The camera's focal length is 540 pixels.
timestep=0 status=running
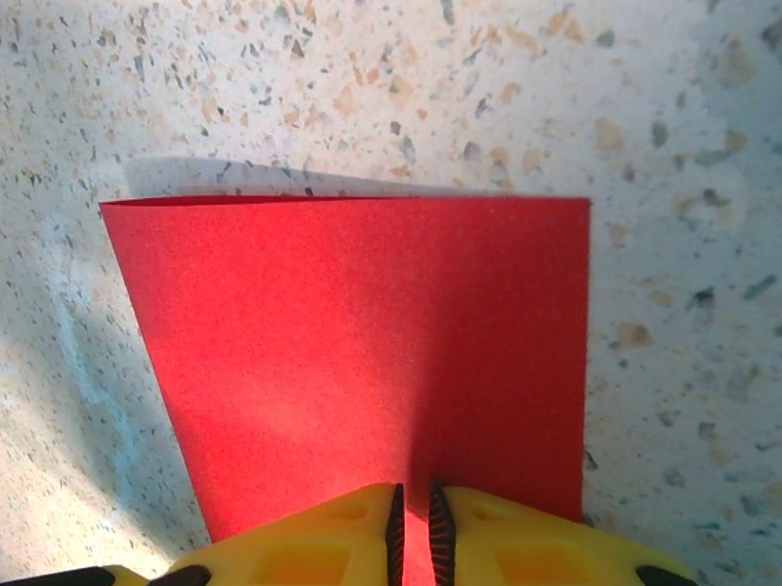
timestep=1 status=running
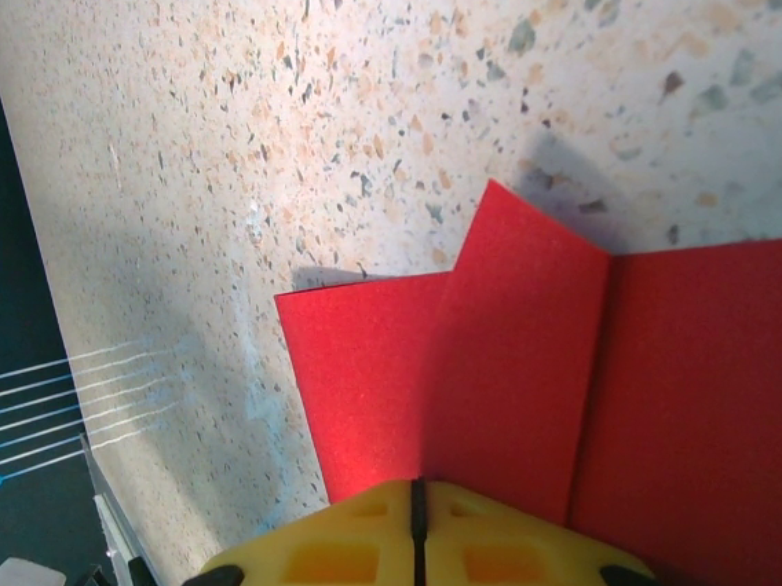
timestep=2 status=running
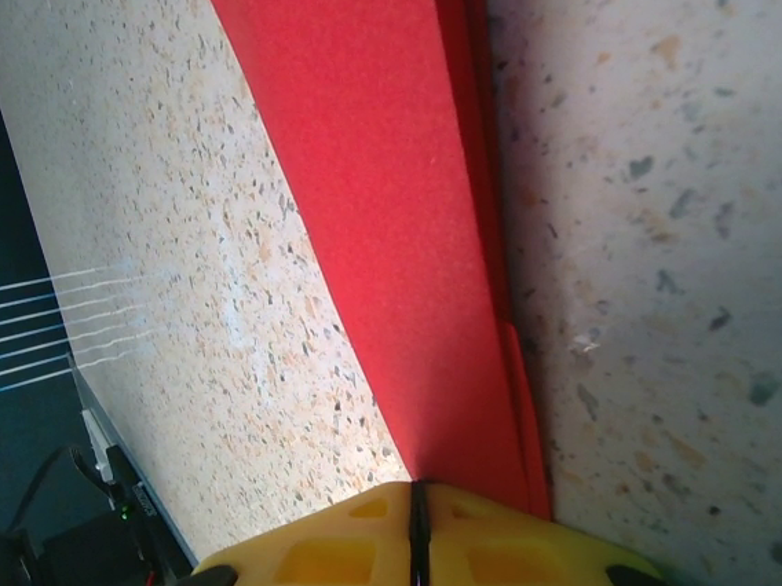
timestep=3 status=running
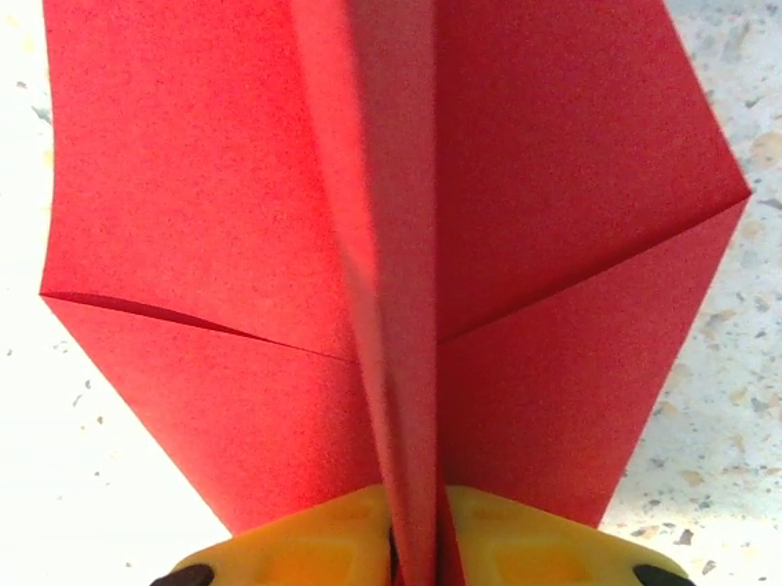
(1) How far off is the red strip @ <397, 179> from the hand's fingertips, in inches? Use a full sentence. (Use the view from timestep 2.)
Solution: The distance from the fingertips to the red strip @ <397, 179> is 2.2 inches.
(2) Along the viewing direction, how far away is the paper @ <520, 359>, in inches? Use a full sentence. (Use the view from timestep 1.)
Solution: The paper @ <520, 359> has a depth from the camera of 2.7 inches.
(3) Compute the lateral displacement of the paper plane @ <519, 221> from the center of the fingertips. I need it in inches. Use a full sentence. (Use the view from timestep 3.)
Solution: I need to move sideways to line up with the paper plane @ <519, 221>, and the move is 0.5 inches to the right.
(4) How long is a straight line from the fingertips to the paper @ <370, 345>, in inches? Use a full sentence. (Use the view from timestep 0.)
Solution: The straight-line distance between the gripper tips and the paper @ <370, 345> is 1.2 inches.
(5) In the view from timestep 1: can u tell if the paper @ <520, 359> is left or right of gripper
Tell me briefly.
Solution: The paper @ <520, 359> lies to the gripper's right.
